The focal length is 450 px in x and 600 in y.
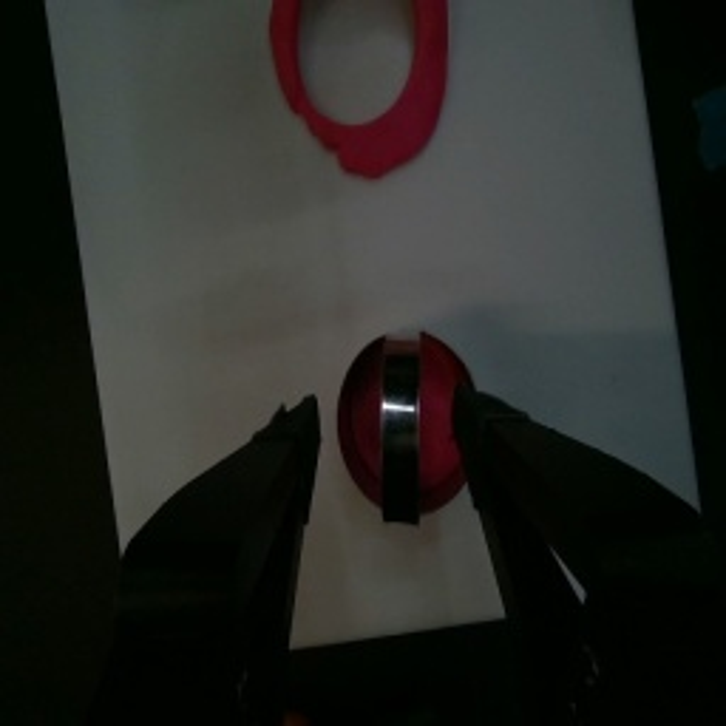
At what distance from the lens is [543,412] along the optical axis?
0.20 m

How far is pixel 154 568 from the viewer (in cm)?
7.1

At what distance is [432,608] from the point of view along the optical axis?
20.2cm

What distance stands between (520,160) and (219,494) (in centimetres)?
17.0

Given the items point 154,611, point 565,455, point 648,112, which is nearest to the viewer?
point 154,611

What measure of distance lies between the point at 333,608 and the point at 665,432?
159 millimetres

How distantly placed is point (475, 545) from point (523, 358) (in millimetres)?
67

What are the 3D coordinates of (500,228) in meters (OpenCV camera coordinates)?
(0.061, -0.045, 0.197)

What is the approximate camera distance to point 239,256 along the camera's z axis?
210 millimetres

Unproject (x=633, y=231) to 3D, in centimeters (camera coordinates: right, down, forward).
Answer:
(11.8, -4.3, 19.1)

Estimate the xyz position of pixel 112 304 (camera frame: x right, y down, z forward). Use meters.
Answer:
(-0.124, -0.022, 0.218)

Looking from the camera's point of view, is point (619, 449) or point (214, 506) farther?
point (619, 449)

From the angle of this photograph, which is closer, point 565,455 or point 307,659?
point 565,455

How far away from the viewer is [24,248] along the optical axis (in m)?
0.22

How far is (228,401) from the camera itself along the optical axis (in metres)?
0.21

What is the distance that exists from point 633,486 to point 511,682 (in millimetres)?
153

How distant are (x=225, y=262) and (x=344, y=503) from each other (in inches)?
4.02

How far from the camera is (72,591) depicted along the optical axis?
224mm

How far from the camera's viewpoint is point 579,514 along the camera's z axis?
0.08m

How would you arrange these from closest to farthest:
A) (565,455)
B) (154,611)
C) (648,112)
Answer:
(154,611) → (565,455) → (648,112)

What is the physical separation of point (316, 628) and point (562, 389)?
140 millimetres

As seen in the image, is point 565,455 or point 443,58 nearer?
point 565,455

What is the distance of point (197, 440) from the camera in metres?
0.21
